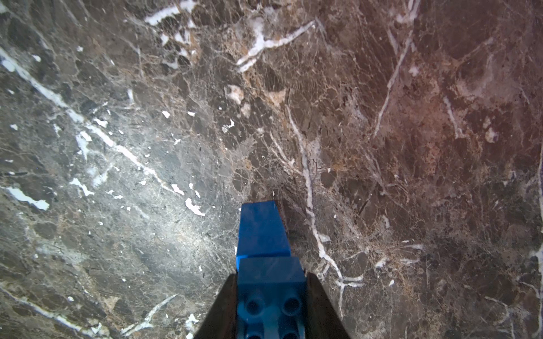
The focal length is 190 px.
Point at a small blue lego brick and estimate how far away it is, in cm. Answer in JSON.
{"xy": [263, 240], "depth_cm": 12.4}
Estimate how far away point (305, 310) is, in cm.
8.6
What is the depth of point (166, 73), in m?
0.15
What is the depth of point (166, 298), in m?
0.19
